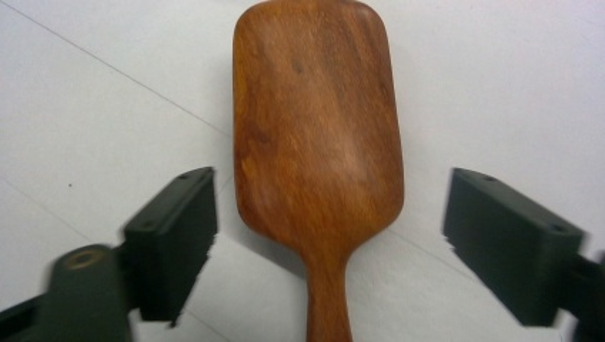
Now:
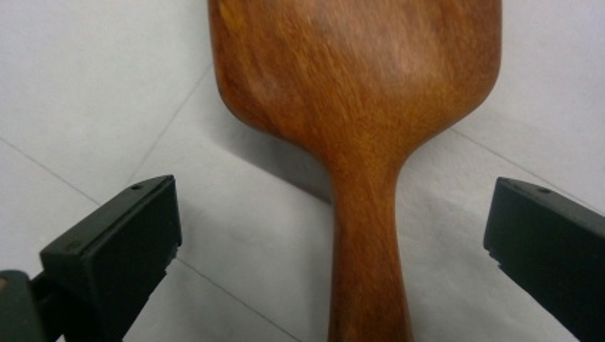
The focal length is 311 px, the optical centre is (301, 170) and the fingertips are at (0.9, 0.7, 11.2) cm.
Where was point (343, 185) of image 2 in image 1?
[313, 271]
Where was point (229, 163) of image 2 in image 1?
[237, 250]
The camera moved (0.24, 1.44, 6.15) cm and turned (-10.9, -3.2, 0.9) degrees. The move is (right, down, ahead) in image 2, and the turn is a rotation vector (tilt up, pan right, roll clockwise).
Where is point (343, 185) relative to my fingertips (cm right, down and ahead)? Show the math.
Same point in image 1: (313, 271)
Lens distortion: small
Corrected for the turn = (313, 271) rotated by (10.9, 3.2, -0.9) degrees = (331, 209)
Parallax in y = 209 − 185 = 24 px
Pixels from centre = 209 − 170 = 39 px
Depth = (focal length × move down − pixels from centre × move ahead) / parallax = (311 × 1.44 − 39 × 6.15) / 24 = (447.84 − 239.85) / 24 = 207.99 / 24 = 8.7 cm
Right of the camera = (x − centre x) × depth / focal length = (343 − 301) × 8.7 / 311 = 1.2 cm
Down from the camera = (y − centre y) × depth / focal length = (185 − 170) × 8.7 / 311 = 0.4 cm
Offset = (right, down, depth) − fingertips = (1.2, 0.4, 8.7) − (0.9, 0.7, 11.2) = (0.3, -0.3, -2.5) cm
Between the fingers? maybe
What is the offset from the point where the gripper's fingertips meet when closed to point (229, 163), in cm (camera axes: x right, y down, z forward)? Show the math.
Same point in image 1: (237, 250)
Lens distortion: small
Corrected for the turn = (237, 250) rotated by (10.9, 3.2, -0.9) degrees = (257, 190)
Parallax in x = 257 − 229 = 28 px
Pixels from centre = 257 − 301 = -44 px
Depth = (focal length × move right − pixels from centre × move ahead) / parallax = (311 × 0.24 − (-44) × 6.15) / 28 = (74.64 − (-270.6)) / 28 = 345.24 / 28 = 12.3 cm
Right of the camera = (x − centre x) × depth / focal length = (229 − 301) × 12.3 / 311 = -2.8 cm
Down from the camera = (y − centre y) × depth / focal length = (163 − 170) × 12.3 / 311 = -0.3 cm
Offset = (right, down, depth) − fingertips = (-2.8, -0.3, 12.3) − (0.9, 0.7, 11.2) = (-3.7, -1.0, 1.1) cm
Between the fingers? maybe
